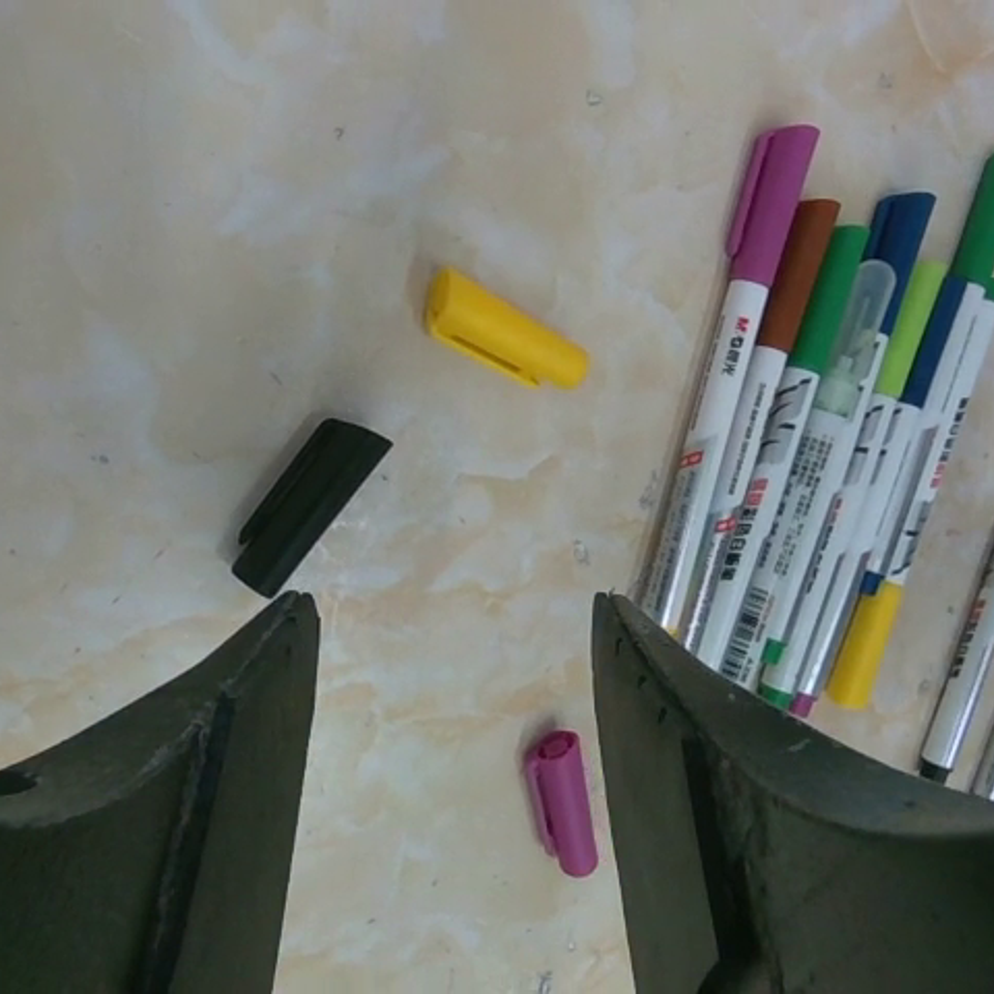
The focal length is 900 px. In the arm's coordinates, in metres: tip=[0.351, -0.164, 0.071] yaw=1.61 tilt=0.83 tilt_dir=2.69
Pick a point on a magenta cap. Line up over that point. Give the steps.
Magenta cap: at (781, 154)
Spot straight below the gripper: (333, 546)
Gap right in the image ≈ 0.116 m
Gap up in the image ≈ 0.093 m
Image right, in the arm's axes = (cos(yaw), sin(yaw)) = (cos(1.61), sin(1.61)) = (-0.039, 0.999)
Image up, in the arm's axes = (-sin(yaw), cos(yaw)) = (-0.999, -0.039)
Move = gap right * image right + gap up * image up = 0.116 * (-0.039, 0.999) + 0.093 * (-0.999, -0.039) = (-0.097, 0.112) m
Goal = tip + move = (0.351, -0.164) + (-0.097, 0.112) = (0.254, -0.052) m
Length of the move = sqrt((-0.097)^2 + 0.112^2) = 0.148 m
Lined up before moving (within 0.02 m)? 0.148 >= 0.02, so no
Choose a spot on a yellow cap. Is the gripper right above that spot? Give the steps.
Yellow cap: at (477, 322)
Spot straight below the gripper: (333, 546)
Gap right in the image ≈ 0.029 m
Gap up in the image ≈ 0.049 m
Image right, in the arm's axes = (cos(yaw), sin(yaw)) = (cos(1.61), sin(1.61)) = (-0.039, 0.999)
Image up, in the arm's axes = (-sin(yaw), cos(yaw)) = (-0.999, -0.039)
Move = gap right * image right + gap up * image up = 0.029 * (-0.039, 0.999) + 0.049 * (-0.999, -0.039) = (-0.050, 0.027) m
Goal = tip + move = (0.351, -0.164) + (-0.050, 0.027) = (0.301, -0.137) m
Length of the move = sqrt((-0.050)^2 + 0.027^2) = 0.057 m
Lined up (within 0.02 m)? 0.057 >= 0.02, so no
